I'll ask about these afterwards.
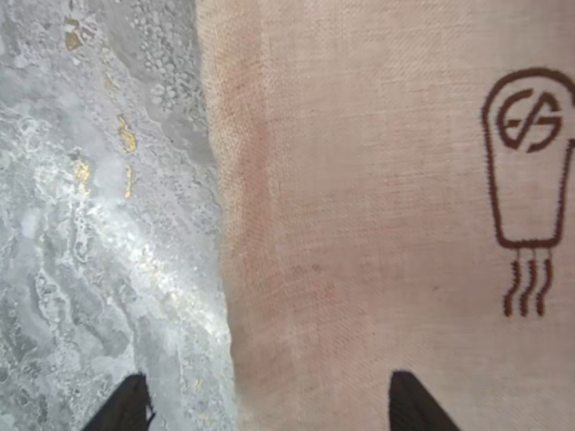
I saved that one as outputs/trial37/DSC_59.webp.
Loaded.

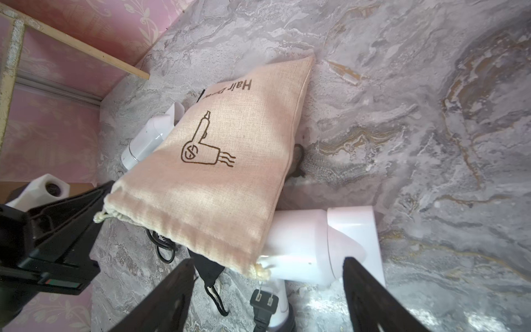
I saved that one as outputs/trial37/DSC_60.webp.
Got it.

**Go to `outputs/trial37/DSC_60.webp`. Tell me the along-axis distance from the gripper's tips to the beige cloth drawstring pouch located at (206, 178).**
11.8 cm.

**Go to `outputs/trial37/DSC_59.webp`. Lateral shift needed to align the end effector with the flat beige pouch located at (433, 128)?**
5.3 cm right.

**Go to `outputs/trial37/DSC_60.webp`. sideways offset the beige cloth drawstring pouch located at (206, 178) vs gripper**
6.8 cm left.

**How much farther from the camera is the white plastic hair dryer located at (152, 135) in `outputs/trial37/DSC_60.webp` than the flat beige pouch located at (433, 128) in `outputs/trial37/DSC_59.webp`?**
21.9 cm.

